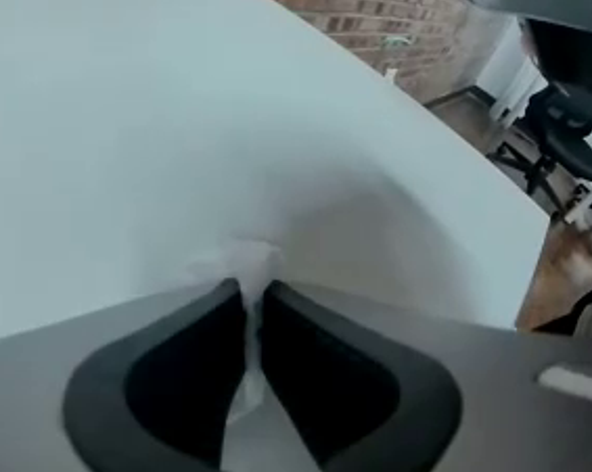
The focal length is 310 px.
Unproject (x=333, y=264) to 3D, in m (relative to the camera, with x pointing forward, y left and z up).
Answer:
(0.155, -0.018, -0.013)

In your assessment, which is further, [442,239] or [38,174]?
[442,239]

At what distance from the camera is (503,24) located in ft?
6.234

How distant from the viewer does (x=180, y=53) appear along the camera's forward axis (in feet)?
0.668

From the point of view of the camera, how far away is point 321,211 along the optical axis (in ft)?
0.554

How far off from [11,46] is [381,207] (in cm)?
27.6

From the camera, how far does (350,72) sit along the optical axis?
0.275 metres

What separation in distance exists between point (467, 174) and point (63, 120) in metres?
0.282

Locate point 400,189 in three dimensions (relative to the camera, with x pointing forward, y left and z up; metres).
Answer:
(0.201, -0.067, 0.028)

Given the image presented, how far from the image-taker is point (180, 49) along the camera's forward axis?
0.206 metres

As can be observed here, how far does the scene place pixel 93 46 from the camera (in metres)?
0.171

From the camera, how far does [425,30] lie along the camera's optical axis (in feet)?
3.740

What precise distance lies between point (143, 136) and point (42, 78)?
8.6cm

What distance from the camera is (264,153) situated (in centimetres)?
17.7

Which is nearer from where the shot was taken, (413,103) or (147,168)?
(147,168)

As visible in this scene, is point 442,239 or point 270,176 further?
point 442,239

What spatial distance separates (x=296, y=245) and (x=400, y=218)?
72 millimetres
